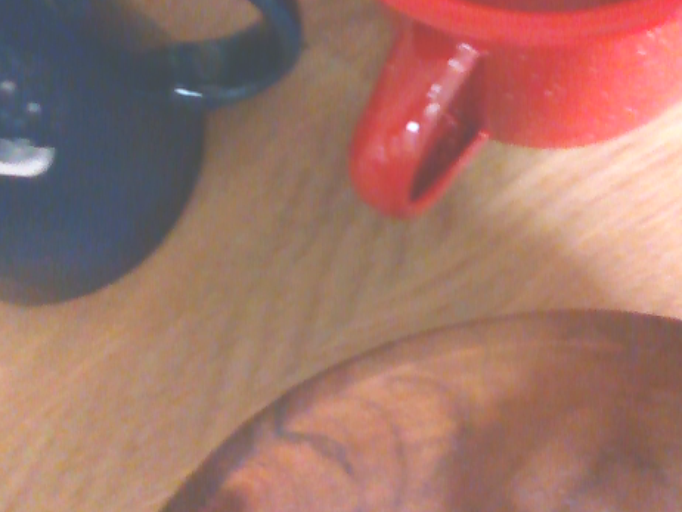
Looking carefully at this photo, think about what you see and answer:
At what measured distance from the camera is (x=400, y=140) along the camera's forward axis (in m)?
0.15

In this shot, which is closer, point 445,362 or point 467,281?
point 445,362

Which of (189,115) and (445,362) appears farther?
(189,115)

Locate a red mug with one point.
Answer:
[561, 8]

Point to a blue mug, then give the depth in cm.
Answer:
(30, 126), 15.5 cm

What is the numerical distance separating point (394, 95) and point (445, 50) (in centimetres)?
1.1

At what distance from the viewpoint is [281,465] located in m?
0.16

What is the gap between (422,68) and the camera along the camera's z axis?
0.470ft

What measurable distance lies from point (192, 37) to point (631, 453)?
0.490ft

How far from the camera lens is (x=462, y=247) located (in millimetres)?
206

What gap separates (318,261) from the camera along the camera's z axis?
215 millimetres

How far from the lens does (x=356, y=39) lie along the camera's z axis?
0.23m

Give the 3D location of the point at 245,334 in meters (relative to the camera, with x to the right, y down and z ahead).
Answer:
(-0.023, 0.019, 0.216)

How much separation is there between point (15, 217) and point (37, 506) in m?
0.09

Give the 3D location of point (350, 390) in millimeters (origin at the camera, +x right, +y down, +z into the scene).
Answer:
(2, 23, 152)

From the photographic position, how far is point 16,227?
0.17m

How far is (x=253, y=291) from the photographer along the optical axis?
21.8 cm

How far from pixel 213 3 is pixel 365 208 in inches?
2.81
